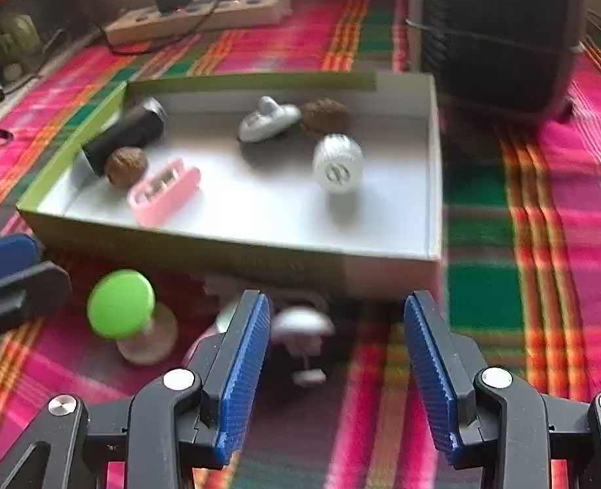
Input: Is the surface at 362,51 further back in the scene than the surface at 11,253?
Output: yes
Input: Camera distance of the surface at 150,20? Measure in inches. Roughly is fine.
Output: 17 inches from the camera.
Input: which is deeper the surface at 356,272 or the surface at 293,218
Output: The surface at 293,218 is more distant.
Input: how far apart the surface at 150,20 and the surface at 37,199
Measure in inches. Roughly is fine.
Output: The distance is about 14 inches.
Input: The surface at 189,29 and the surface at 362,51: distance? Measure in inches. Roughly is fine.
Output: Around 9 inches, point to point.
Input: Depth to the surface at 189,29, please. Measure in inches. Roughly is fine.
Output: I'd estimate 17 inches.
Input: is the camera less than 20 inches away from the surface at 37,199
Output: yes
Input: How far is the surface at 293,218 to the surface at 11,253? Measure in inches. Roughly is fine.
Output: approx 6 inches
